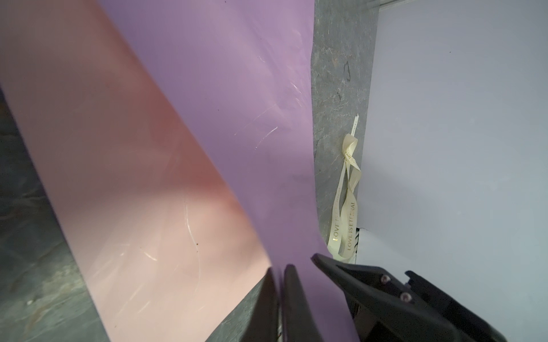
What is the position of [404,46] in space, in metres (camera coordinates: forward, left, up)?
(0.591, -0.392, 0.349)

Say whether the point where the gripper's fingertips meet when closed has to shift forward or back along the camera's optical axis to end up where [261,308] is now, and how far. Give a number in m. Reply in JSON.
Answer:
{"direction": "back", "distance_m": 0.031}

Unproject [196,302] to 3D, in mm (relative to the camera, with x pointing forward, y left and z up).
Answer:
(154, 65, -101)

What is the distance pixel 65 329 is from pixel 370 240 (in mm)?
738

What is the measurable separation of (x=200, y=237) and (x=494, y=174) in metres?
0.728

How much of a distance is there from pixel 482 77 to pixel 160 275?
786 mm

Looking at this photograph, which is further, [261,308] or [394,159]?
[394,159]

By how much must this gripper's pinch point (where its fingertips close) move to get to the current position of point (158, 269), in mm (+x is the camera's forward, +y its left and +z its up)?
(33, 78, -12)

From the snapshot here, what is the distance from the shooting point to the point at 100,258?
0.105 meters

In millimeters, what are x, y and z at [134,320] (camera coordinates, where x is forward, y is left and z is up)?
(120, 90, -89)

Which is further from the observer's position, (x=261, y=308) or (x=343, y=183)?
(x=343, y=183)

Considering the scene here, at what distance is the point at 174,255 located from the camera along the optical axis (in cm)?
13.4

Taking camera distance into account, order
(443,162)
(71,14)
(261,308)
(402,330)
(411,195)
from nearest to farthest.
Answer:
(261,308)
(71,14)
(402,330)
(443,162)
(411,195)

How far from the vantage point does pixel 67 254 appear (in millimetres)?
96

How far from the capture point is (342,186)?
0.466 meters

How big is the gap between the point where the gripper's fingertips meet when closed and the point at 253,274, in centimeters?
13.4

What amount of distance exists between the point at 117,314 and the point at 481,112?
2.584 ft

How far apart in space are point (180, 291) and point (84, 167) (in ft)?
0.329

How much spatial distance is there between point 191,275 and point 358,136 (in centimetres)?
52.6

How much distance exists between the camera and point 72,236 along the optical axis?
9.6 cm

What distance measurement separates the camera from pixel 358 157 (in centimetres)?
58.5

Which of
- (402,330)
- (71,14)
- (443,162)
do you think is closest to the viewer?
(71,14)

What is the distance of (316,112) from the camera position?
0.303m

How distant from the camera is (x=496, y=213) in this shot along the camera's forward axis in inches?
20.08

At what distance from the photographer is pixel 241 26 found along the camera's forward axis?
6.13 inches

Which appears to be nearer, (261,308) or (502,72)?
(261,308)

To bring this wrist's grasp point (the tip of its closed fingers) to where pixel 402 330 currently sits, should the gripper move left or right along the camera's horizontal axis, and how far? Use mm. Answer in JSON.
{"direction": "right", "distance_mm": 70}
